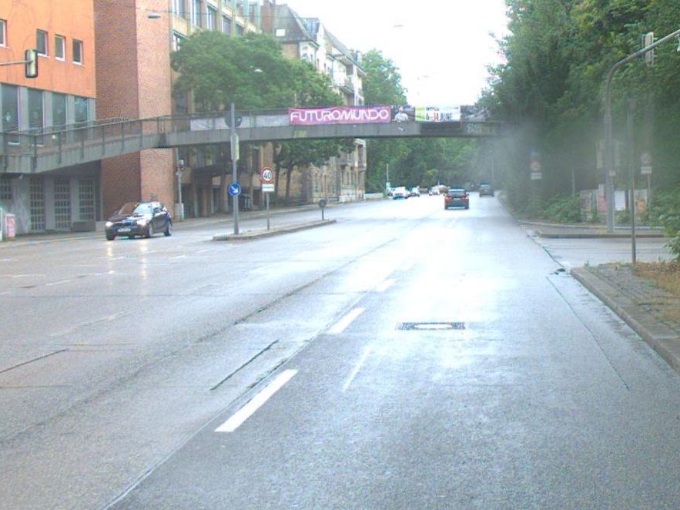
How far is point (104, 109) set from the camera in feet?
261

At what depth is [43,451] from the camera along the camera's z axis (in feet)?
25.9

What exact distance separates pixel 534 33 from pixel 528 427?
6447 centimetres

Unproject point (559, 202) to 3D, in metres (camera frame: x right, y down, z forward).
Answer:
(10.55, -2.40, 59.16)

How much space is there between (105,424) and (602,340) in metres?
5.86

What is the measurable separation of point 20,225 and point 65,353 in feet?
179

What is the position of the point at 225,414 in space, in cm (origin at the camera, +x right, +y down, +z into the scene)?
(-80, 107, 904)

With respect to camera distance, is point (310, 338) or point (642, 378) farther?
point (310, 338)

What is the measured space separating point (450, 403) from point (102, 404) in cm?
259

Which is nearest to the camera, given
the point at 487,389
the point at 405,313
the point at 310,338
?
the point at 487,389

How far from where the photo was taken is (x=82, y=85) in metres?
72.4

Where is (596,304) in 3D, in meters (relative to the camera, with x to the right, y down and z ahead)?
(3.43, 0.65, 16.47)

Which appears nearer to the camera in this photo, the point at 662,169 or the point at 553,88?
the point at 662,169

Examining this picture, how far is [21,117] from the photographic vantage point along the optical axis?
65.7 m

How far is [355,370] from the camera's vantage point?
11.0 m

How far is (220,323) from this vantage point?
1552 centimetres

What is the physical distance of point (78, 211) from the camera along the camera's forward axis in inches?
2824

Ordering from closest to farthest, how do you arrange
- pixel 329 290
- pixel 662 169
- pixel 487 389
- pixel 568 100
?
pixel 487 389 → pixel 329 290 → pixel 662 169 → pixel 568 100

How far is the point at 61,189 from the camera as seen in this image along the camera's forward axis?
229 feet

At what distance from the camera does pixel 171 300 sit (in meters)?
19.1

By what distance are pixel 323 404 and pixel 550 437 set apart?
81.4 inches

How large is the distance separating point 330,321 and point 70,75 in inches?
2298

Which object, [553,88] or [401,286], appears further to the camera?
[553,88]
